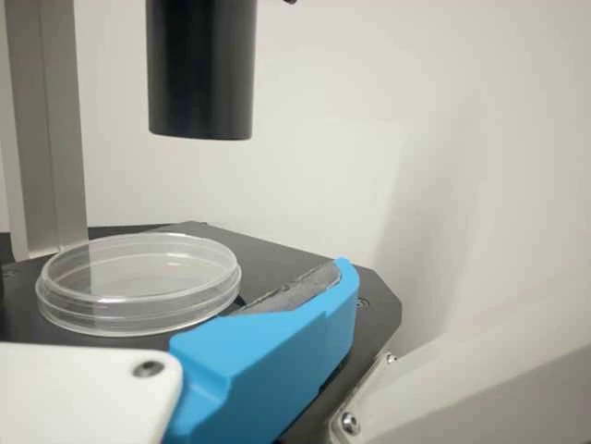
[request] Find the distance between the spot at (21, 30) and the camera. I need it in inches.
[reply] Around 8.5 inches.
